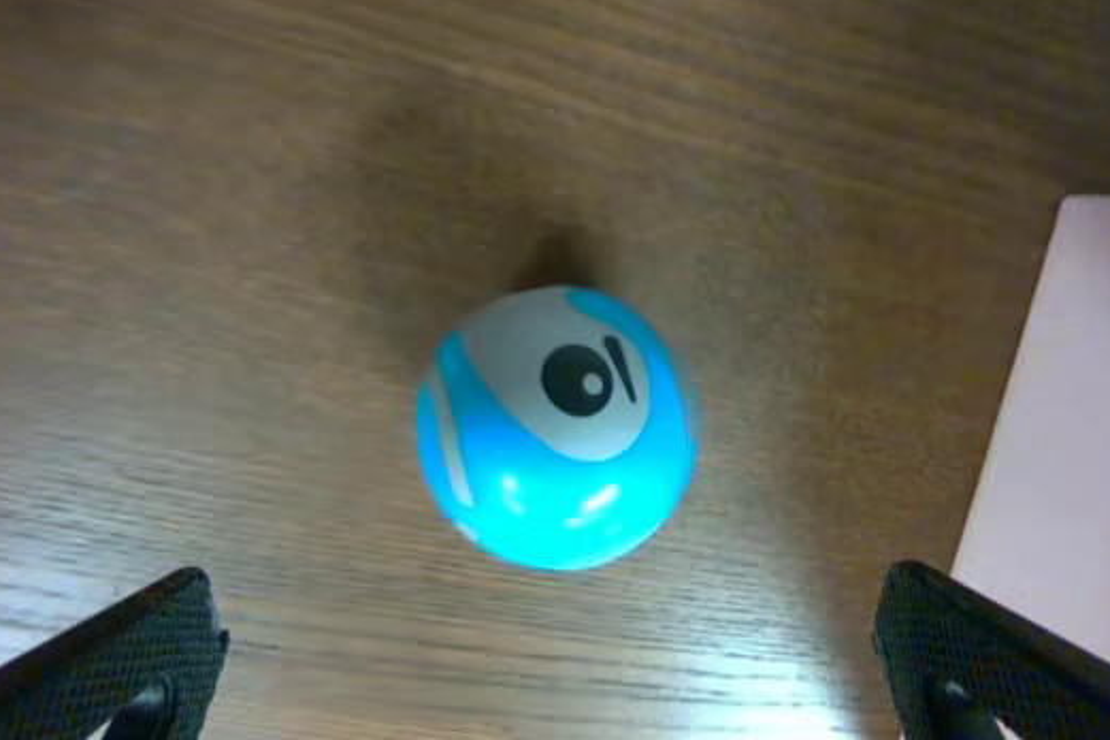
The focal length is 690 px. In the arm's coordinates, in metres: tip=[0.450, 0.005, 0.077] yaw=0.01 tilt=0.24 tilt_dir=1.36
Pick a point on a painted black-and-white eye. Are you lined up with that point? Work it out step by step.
Painted black-and-white eye: pixel (561, 367)
Going straight down, the gripper lands at: (541, 506)
Offset right in the picture ~ 0.004 m
Offset up in the picture ~ 0.025 m
Picture right, in the arm's axes = (cos(yaw), sin(yaw)) = (cos(0.01), sin(0.01)) = (1.000, 0.010)
Picture up, in the arm's axes = (-sin(yaw), cos(yaw)) = (-0.010, 1.000)
Move = offset right * picture right + offset up * picture up = 0.004 * (1.000, 0.010) + 0.025 * (-0.010, 1.000) = (0.004, 0.025) m
Target = tip + move = (0.450, 0.005) + (0.004, 0.025) = (0.454, 0.030) m
Length of the move = sqrt(0.004**2 + 0.025**2) = 0.025 m
Lined up (within 0.02 m)? 0.025 >= 0.02, so no
